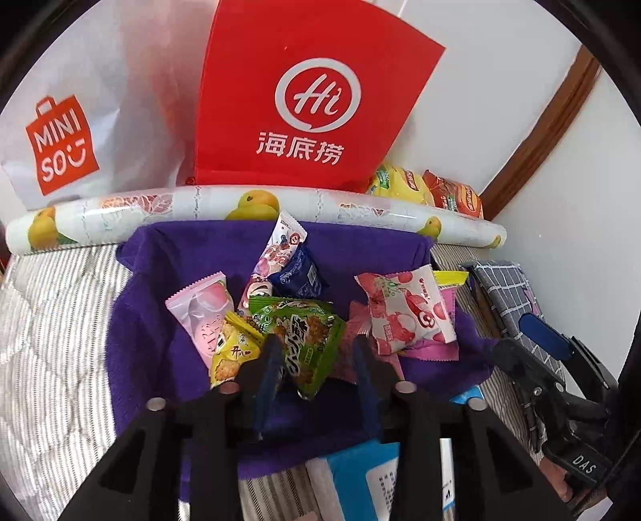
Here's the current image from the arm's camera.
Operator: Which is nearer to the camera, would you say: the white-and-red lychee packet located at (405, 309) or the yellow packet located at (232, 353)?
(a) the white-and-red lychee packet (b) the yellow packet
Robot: b
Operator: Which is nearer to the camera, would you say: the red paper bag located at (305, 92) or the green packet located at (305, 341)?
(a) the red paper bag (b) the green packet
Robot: b
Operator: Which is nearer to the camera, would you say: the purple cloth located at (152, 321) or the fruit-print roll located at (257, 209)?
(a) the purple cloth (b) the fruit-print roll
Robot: a
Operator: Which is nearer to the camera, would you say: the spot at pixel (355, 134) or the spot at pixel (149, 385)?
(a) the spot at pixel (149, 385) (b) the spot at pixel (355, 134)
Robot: a
